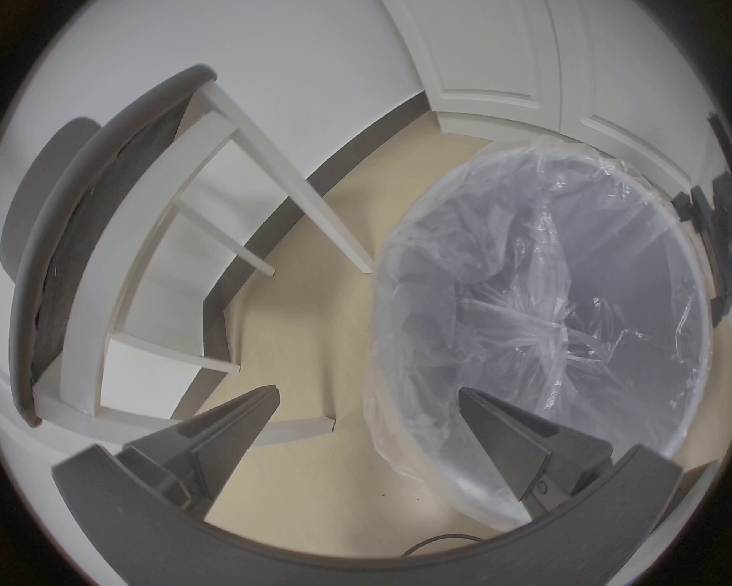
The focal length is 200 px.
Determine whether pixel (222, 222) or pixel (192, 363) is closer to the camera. pixel (192, 363)
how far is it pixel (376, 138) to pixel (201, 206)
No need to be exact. 26 inches
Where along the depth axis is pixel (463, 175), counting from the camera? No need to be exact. 5 inches
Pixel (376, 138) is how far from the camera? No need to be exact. 25 inches
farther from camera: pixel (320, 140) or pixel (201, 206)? pixel (320, 140)
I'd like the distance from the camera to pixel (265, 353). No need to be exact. 19 inches
